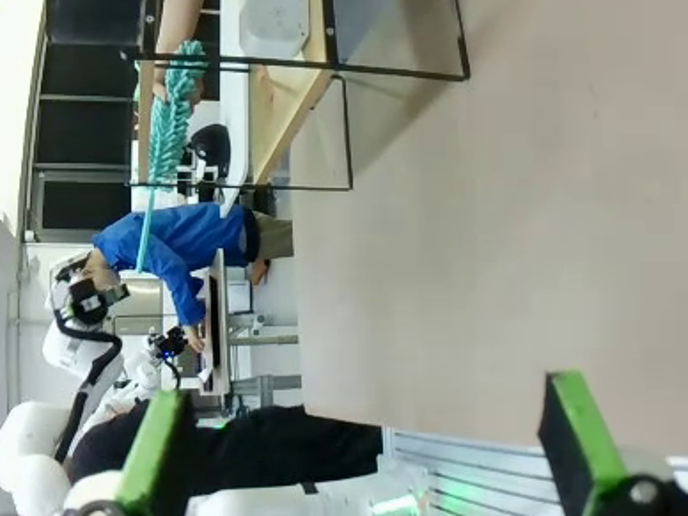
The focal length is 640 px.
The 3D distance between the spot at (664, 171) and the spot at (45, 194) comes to 536.0 centimeters.
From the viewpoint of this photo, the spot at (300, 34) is 66.1 centimeters away.
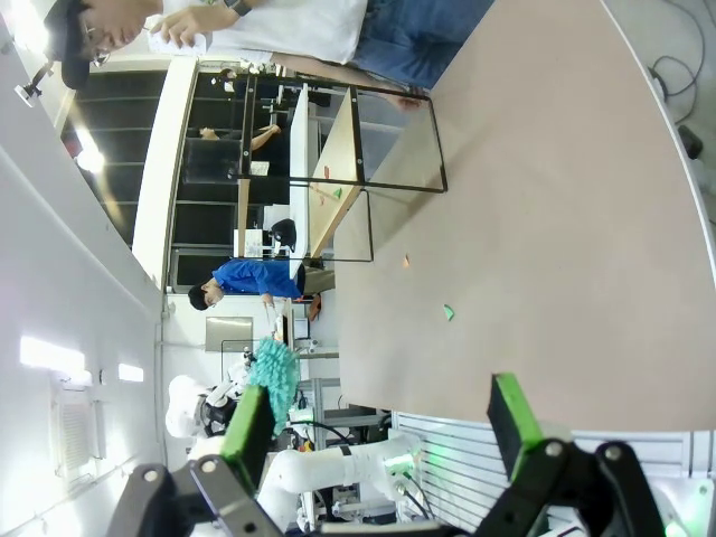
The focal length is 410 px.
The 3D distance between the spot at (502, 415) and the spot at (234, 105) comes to 579.2 centimeters.
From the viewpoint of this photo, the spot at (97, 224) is 306.4 centimeters away.
